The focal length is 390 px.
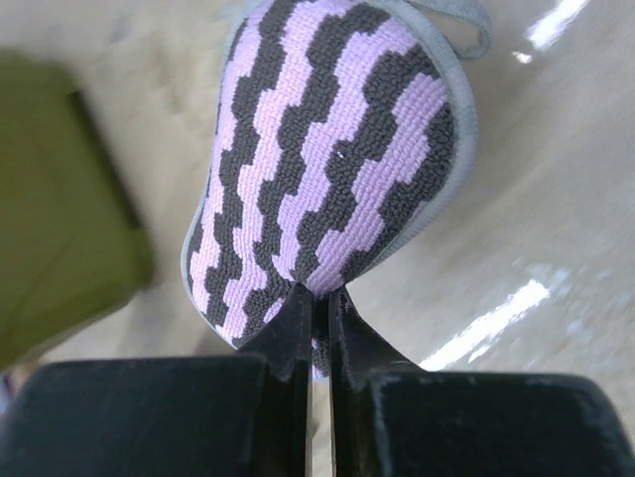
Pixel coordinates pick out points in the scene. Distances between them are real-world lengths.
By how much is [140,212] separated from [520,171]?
30.5 centimetres

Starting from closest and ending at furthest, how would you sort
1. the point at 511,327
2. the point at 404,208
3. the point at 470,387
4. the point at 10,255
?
the point at 470,387 → the point at 404,208 → the point at 511,327 → the point at 10,255

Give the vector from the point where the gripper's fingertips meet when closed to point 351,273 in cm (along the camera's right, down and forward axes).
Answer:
(1.0, -0.8, -2.3)

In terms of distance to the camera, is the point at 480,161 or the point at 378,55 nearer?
the point at 378,55

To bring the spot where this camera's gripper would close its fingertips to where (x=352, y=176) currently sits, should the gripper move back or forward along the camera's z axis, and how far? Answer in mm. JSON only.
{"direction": "back", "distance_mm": 37}

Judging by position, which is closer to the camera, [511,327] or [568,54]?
[568,54]

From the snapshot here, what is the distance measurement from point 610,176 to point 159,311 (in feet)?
1.22

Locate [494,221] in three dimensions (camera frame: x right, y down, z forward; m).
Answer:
(0.080, -0.011, 0.185)

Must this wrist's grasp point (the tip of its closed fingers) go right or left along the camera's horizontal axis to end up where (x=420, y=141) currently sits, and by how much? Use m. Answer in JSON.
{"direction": "right", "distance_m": 0.027}

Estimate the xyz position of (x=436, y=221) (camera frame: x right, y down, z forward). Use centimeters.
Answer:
(5.7, -1.2, 20.1)

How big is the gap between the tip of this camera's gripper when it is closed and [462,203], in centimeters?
8.8

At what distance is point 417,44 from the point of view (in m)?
0.10

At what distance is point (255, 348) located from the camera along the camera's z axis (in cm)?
8.5

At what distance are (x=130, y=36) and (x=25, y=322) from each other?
8.40 inches

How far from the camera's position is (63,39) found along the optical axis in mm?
325

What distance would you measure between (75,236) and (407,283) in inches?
9.62

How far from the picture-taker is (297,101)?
0.12 metres

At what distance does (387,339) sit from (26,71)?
0.33 meters

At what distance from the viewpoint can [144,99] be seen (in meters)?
0.29

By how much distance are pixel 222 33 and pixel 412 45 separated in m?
0.18

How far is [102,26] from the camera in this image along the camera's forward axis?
0.959 ft

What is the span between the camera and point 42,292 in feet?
0.88

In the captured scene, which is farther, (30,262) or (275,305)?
(30,262)

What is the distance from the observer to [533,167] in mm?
169

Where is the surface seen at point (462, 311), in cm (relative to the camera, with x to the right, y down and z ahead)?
(7.4, 3.6, 20.9)

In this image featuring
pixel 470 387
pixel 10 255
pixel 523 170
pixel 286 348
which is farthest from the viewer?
pixel 10 255

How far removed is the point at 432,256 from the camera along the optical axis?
0.21 meters
